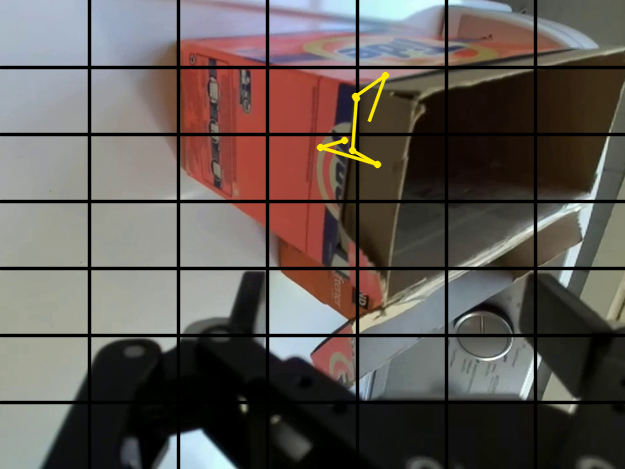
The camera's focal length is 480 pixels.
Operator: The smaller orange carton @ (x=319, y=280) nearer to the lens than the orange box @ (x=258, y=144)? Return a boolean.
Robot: false
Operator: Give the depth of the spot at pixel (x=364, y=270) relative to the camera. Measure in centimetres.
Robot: 24.2 centimetres
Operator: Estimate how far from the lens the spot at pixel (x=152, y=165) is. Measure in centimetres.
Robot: 35.9 centimetres
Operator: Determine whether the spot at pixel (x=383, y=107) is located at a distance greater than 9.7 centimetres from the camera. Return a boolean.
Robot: true
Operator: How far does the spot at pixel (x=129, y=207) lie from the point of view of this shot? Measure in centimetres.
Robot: 35.9 centimetres
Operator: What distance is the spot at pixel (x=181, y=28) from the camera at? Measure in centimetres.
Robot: 33.6 centimetres
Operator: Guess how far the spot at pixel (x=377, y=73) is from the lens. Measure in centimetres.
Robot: 23.6 centimetres
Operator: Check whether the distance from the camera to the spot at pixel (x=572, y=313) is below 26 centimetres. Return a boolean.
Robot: true
